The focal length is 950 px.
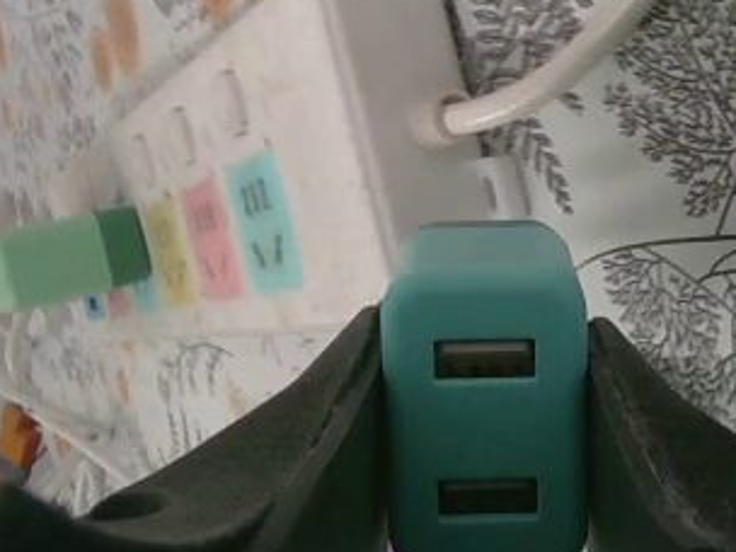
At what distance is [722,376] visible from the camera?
0.163m

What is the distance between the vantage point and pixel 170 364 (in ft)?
1.524

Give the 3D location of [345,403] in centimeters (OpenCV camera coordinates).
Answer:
(-0.2, 1.4, 10.6)

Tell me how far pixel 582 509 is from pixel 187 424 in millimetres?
366

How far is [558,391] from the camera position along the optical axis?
114 millimetres

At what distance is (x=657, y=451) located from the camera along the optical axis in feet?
0.289

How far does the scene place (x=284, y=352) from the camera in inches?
13.38

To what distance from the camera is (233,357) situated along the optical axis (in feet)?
1.266

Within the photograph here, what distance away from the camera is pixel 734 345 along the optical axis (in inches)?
6.22

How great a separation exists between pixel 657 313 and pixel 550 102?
4.6 cm

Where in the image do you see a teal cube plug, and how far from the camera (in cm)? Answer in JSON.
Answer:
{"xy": [485, 386], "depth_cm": 11.5}

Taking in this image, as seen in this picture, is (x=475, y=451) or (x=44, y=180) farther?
(x=44, y=180)

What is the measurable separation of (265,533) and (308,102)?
14.7cm

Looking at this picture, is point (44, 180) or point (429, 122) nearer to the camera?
point (429, 122)

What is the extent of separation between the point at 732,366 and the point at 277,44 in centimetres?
11.8

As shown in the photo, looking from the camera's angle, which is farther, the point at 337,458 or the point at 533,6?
the point at 533,6

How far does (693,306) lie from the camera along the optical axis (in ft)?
0.538

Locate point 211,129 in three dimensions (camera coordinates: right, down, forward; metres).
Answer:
(-0.041, -0.039, 0.260)
